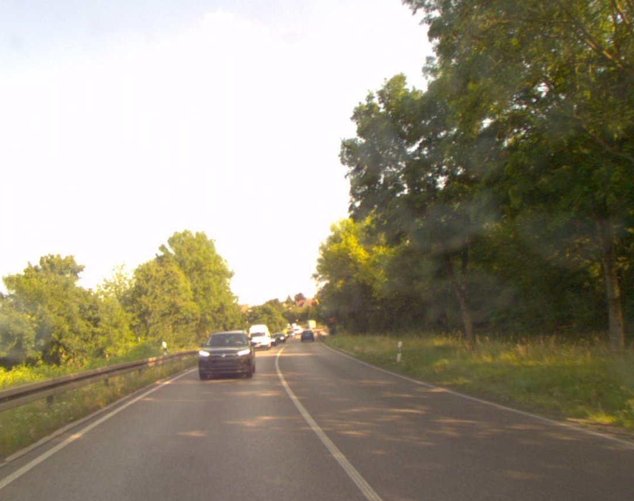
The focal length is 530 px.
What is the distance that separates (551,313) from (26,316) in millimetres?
29153

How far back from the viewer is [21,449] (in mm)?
6415

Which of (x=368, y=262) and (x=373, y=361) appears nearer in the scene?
(x=373, y=361)

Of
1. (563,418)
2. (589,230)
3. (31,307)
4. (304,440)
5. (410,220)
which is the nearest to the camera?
(304,440)

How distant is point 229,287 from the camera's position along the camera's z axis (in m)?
67.8

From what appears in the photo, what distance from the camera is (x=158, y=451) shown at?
6.95m

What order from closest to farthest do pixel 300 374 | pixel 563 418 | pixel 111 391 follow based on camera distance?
pixel 563 418, pixel 111 391, pixel 300 374

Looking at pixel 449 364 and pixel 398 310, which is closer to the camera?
pixel 449 364

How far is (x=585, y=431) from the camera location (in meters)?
9.22

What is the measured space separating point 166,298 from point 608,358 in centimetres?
3919

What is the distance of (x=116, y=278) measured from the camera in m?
50.4

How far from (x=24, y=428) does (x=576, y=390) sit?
11618mm

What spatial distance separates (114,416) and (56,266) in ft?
90.8

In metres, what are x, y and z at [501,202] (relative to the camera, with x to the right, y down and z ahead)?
(5.80, -1.43, 19.43)

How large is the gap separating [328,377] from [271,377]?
6.62ft

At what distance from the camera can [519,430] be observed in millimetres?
9199

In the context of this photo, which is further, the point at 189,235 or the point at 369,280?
the point at 189,235

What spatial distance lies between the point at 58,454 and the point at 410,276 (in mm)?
43949

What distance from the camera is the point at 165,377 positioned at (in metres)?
18.2

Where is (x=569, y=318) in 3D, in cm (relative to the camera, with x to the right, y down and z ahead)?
(1319, 390, 3149)

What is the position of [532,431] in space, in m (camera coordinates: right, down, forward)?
(3.42, 2.99, 9.09)

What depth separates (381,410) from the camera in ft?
35.9

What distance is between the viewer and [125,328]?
41269mm
